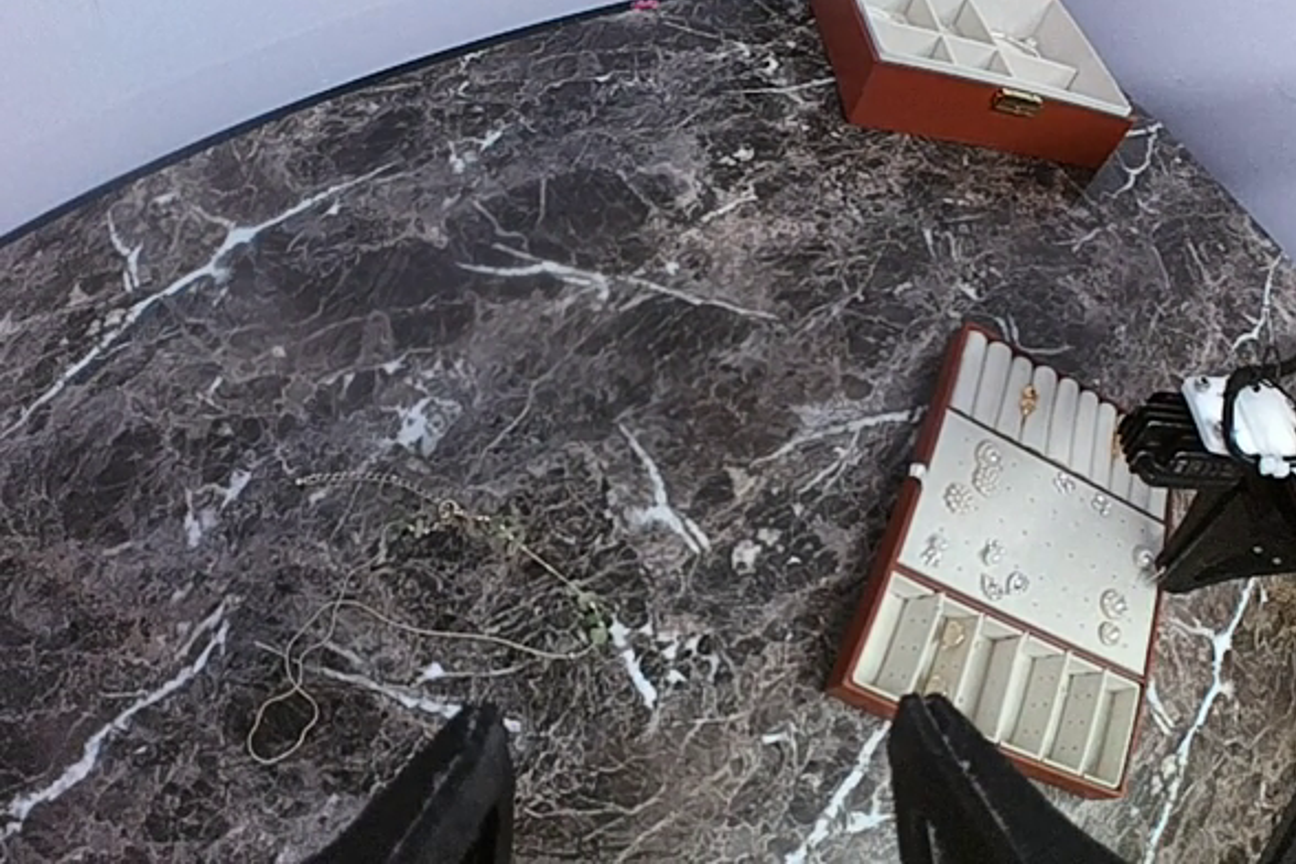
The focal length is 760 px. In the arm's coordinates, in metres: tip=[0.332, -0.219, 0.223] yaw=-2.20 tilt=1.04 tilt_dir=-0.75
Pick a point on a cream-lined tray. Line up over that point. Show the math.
Cream-lined tray: pixel (1010, 594)
Where the gripper would land: (597, 778)
Gap right in the image ~ 0.180 m
Gap up in the image ~ 0.073 m
Image right, in the arm's axes = (cos(yaw), sin(yaw)) = (cos(-2.20), sin(-2.20)) = (-0.589, -0.808)
Image up, in the arm's axes = (-sin(yaw), cos(yaw)) = (0.808, -0.589)
Move = gap right * image right + gap up * image up = 0.180 * (-0.589, -0.808) + 0.073 * (0.808, -0.589) = (-0.047, -0.188) m
New position = tip + move = (0.332, -0.219) + (-0.047, -0.188) = (0.285, -0.407) m
Distance to move = sqrt((-0.047)**2 + (-0.188)**2) = 0.194 m
Lined up already (within 0.02 m)? 0.194 >= 0.02, so no
